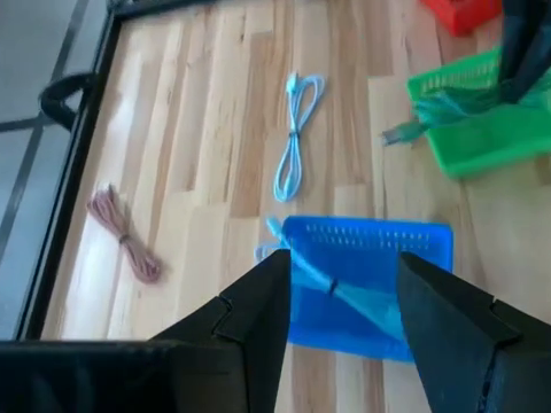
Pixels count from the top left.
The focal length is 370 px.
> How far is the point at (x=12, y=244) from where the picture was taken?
Along the camera's viewing axis, the point at (x=12, y=244) is 1.928 meters out.
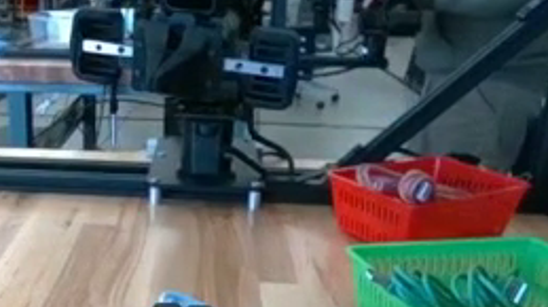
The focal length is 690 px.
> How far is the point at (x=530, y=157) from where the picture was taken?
Along the camera's viewing axis, the point at (x=530, y=157) is 0.819 meters out.
